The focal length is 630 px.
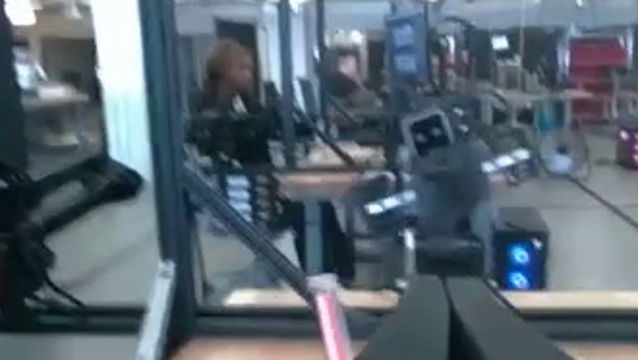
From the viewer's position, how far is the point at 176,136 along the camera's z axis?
0.813 meters

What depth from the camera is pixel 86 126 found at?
4.638 metres

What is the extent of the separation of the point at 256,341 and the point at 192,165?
247 millimetres

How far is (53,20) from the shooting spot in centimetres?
447.8

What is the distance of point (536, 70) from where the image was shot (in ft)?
14.858

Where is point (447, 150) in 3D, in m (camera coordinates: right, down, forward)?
(0.131, -0.030, 0.630)

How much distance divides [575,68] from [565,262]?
6.307ft

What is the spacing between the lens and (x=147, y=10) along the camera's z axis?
0.778 metres

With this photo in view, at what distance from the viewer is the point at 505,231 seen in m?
2.591

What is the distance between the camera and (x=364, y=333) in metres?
0.834

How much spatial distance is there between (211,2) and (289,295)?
358.3 centimetres

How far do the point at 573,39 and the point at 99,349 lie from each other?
14.337ft

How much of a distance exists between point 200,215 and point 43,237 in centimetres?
26.7

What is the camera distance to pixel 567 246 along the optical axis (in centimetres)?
341.0

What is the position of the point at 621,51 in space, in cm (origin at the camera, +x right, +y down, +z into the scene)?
(222.0, -94.4, 444.6)

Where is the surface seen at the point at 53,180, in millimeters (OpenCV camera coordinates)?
(-402, 3, 1005)

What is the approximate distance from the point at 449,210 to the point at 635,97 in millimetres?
4488

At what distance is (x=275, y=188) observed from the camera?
2.195m
